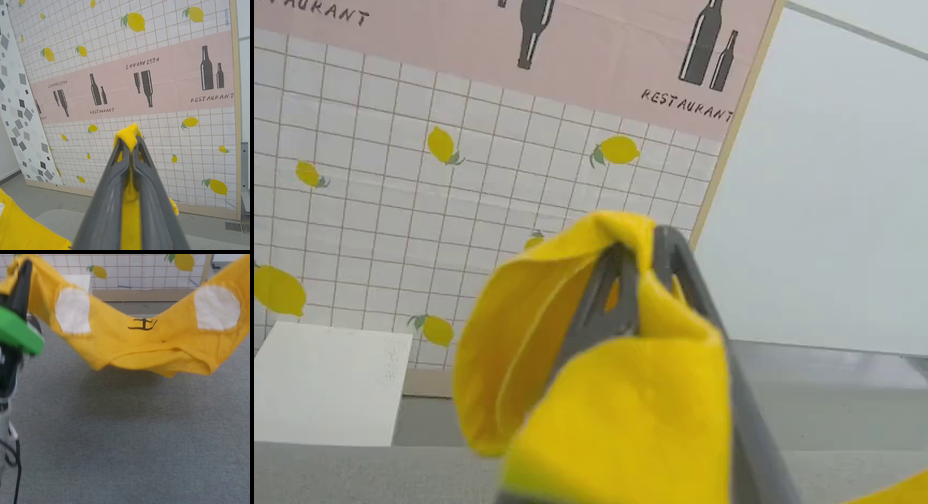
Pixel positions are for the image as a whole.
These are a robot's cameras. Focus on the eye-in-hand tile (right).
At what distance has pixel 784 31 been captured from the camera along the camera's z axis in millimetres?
998

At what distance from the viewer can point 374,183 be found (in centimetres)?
82.3

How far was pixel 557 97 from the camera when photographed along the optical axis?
0.815 metres

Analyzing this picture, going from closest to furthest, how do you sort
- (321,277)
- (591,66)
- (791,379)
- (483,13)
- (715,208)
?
(483,13)
(591,66)
(321,277)
(715,208)
(791,379)

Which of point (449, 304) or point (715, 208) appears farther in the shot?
point (715, 208)

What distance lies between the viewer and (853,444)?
123.9 cm

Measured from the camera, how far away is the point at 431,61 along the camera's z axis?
0.756 m

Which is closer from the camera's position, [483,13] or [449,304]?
[483,13]

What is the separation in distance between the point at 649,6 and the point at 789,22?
383mm

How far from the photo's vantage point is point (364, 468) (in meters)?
0.462

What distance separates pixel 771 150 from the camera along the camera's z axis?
3.669 feet

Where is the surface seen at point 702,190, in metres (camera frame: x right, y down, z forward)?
(0.204, -0.115, 0.941)

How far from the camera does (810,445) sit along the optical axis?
1.197 metres

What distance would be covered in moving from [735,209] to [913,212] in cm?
50.8

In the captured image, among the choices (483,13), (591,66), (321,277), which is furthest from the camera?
(321,277)

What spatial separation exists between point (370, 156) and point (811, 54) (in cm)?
87.2

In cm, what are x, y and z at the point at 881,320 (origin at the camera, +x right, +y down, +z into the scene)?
(82.0, 19.2, 143.9)

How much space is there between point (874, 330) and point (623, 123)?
1.054m

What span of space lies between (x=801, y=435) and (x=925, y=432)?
420 millimetres

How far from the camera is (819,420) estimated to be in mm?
1289

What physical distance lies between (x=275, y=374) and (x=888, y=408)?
1.444m

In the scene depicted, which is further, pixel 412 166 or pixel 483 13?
pixel 412 166

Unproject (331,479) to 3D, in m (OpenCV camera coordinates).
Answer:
(-0.207, 0.181, 0.443)
